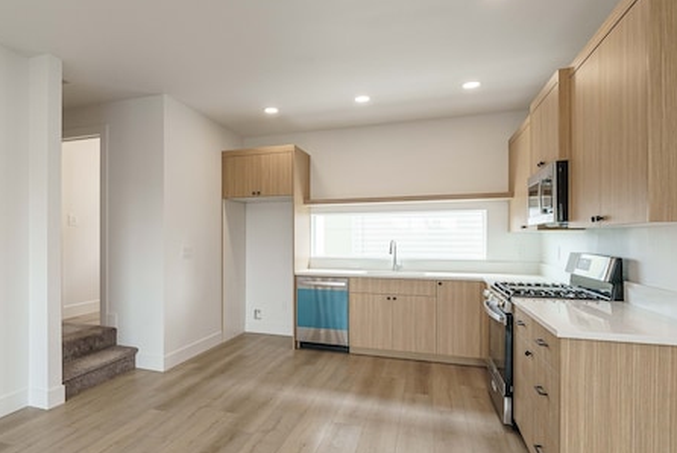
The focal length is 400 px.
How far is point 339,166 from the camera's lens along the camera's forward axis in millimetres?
5181

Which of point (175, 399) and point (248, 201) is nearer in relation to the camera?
point (175, 399)

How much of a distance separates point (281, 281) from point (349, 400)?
90.6 inches

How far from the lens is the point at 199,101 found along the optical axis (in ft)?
12.9

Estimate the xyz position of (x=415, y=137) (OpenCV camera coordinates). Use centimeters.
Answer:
(87, -106, 500)

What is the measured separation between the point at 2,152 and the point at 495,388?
4034 mm

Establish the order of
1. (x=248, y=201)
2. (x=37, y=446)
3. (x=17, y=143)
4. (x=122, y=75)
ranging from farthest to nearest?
(x=248, y=201), (x=122, y=75), (x=17, y=143), (x=37, y=446)

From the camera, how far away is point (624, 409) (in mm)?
1787

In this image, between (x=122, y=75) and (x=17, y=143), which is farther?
(x=122, y=75)

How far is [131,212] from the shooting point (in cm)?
377

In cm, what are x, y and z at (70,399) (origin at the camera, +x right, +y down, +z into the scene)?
(-213, 137, 288)

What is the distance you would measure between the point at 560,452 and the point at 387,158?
12.1 feet

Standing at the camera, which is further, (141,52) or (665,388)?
(141,52)

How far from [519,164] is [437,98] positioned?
1010 millimetres

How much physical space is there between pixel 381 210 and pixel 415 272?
871mm

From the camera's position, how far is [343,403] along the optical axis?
3134mm

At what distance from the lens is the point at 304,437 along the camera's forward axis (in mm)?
2560

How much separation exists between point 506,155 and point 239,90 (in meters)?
3.02

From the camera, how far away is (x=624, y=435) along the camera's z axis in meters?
1.79

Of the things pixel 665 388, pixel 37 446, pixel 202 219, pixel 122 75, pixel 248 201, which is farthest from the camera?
pixel 248 201

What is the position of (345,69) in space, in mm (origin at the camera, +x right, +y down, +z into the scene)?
(31, -1290, 3372)

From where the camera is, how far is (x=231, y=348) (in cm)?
449

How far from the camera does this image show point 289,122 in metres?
4.82
